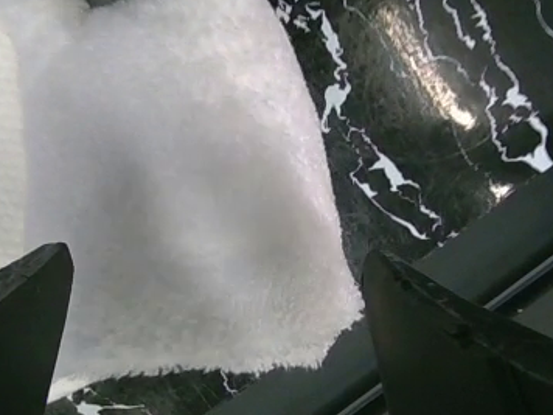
For this image, determine the depth of pixel (527, 249). In inches, please.
Answer: Its depth is about 10.9 inches.
Is the distance from the camera to pixel (100, 36) greater than the distance to pixel (33, 303)? Yes or no?
Answer: Yes
From where this photo was taken, how far away is pixel (247, 299)? In inches, please.
Answer: 7.2 inches or so.
3 inches: is pixel (89, 179) farther than that from the camera? Yes or no?
Answer: Yes
quick check: pixel (427, 237) or pixel (149, 181) closer to cam?
Answer: Looks like pixel (149, 181).
I want to know how far pixel (427, 237) is from pixel (149, 181). In inches, please.
Answer: 5.5 inches or so.
